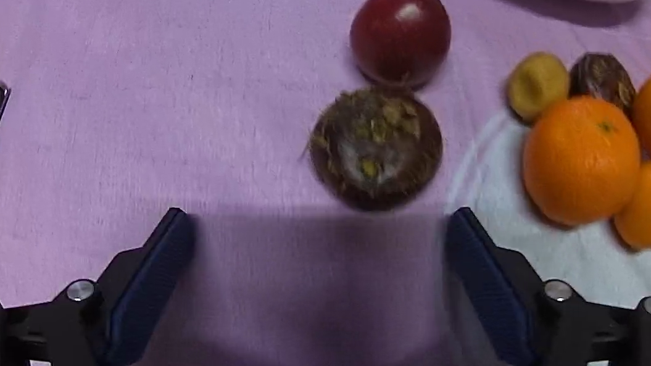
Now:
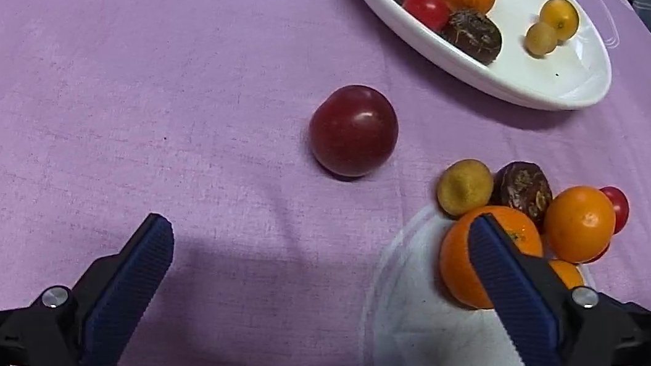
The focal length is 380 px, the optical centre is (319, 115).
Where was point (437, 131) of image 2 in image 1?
[496, 32]
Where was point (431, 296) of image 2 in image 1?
[518, 217]
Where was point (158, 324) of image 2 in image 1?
[195, 280]
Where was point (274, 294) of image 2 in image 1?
[330, 231]
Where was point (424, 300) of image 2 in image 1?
[511, 223]
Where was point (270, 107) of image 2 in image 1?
[306, 27]
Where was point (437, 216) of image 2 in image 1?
[512, 124]
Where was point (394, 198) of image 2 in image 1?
[459, 105]
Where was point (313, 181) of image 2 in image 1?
hidden
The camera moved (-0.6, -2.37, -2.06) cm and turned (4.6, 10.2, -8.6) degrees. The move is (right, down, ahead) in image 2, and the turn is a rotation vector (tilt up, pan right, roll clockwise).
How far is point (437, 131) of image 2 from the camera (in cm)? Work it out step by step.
Match in image 1: (496, 32)
Lens distortion: too large to triangulate
Depth ≈ 19.9 cm
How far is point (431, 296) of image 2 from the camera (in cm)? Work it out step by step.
Match in image 1: (518, 217)
Lens distortion: too large to triangulate
Depth ≈ 14.6 cm
